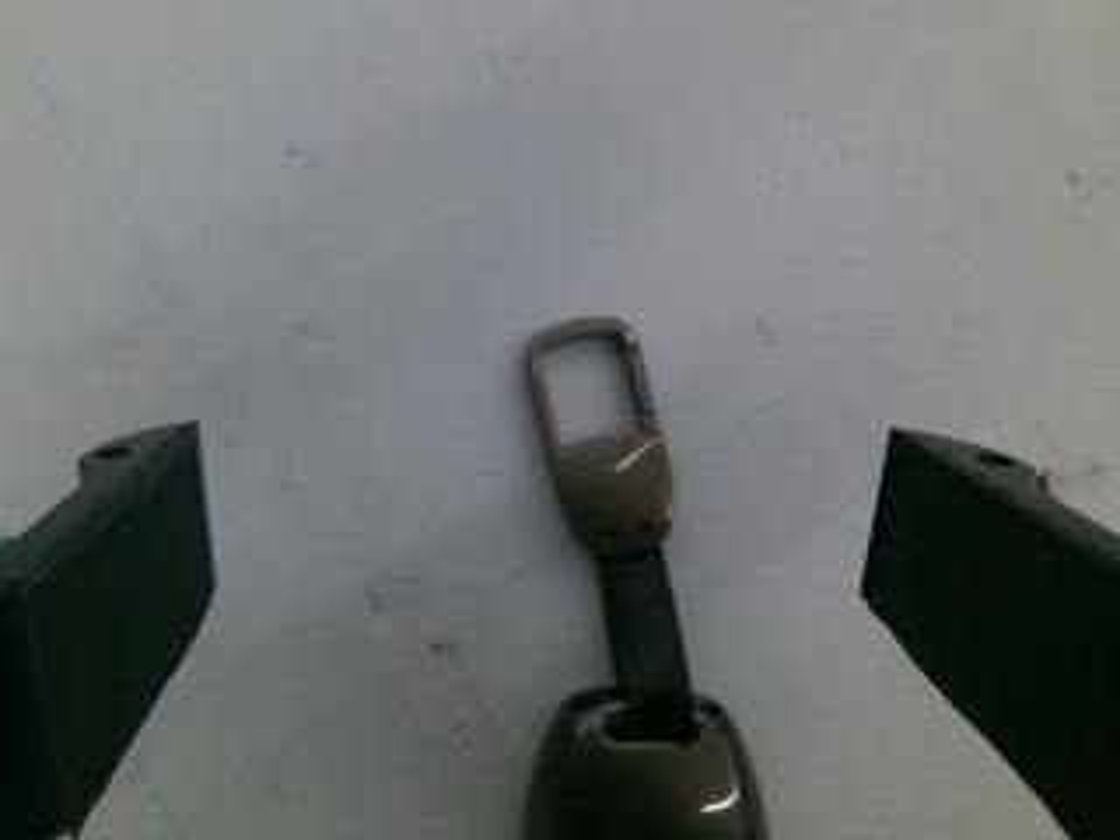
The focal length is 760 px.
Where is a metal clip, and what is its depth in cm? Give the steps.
Location: (593, 372)
Opposite edges: (574, 324), (631, 551)
Apparent size = sqrt((631 - 574)**2 + (551 - 324)**2) = 234 px
Physical size ~ 4.4 cm
Distance from the camera = focal length * physical size / apparent size = 760 * 4.4 / 234 = 14.3 cm
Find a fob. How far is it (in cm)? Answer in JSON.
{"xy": [638, 775], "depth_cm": 12.3}
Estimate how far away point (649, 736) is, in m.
0.125
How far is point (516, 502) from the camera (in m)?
0.146
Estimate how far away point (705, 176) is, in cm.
14.9
